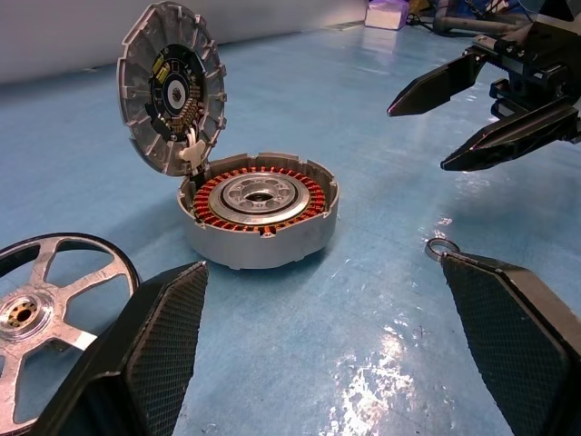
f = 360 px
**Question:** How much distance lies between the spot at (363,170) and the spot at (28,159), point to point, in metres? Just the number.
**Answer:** 0.281

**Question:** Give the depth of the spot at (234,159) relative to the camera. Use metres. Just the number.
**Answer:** 0.239

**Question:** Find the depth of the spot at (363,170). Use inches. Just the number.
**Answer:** 11.8

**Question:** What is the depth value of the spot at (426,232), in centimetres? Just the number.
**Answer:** 23.3

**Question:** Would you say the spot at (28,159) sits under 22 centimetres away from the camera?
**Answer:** nope

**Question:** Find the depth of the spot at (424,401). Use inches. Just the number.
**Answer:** 5.6

